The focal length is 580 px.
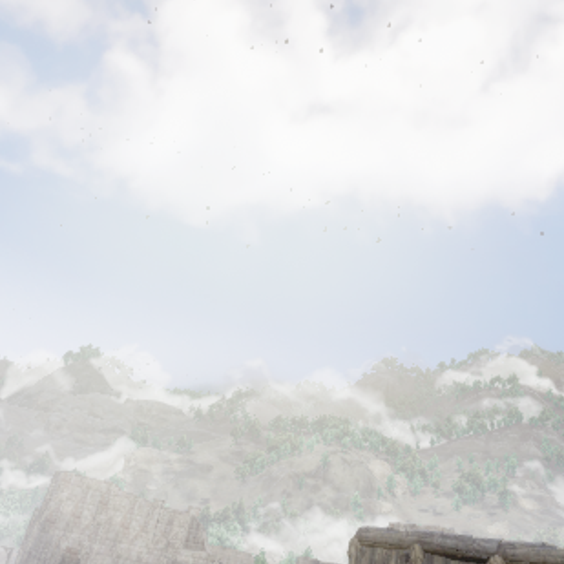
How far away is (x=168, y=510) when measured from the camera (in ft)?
283

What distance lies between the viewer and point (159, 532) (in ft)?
279

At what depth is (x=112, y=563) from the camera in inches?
2869

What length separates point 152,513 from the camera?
85.0 meters

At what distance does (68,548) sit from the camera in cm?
5703
